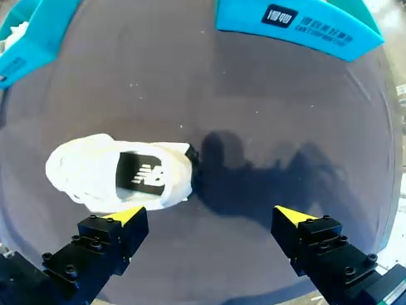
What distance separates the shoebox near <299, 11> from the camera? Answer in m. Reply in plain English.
Roughly 0.187m from the viewpoint.
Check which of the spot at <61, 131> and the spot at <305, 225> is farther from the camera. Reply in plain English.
The spot at <61, 131> is the farther one.
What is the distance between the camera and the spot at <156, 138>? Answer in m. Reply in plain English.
Estimated at 0.286m.
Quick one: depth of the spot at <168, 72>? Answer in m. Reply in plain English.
0.283m.
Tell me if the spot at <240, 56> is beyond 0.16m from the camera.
Yep
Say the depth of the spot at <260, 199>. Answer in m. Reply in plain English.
Looks like 0.291m.
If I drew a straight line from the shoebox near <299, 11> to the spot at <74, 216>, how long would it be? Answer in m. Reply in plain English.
About 0.587m apart.
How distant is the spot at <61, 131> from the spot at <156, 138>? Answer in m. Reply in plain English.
The distance is about 0.224m.
